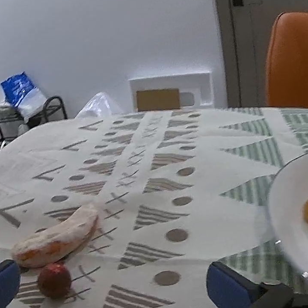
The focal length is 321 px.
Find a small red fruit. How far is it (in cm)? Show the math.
Pixel: (54, 280)
Opposite edges: (36, 281), (71, 281)
Apparent size = 71 - 36 = 35 px
Physical size ≈ 2.5 cm
Distance from the camera = focal length * physical size / apparent size = 321 * 2.5 / 35 = 22.9 cm
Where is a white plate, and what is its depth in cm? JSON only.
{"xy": [292, 178], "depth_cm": 23.0}
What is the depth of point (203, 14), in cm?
139.4
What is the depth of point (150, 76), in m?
1.654
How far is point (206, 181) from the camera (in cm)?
30.5
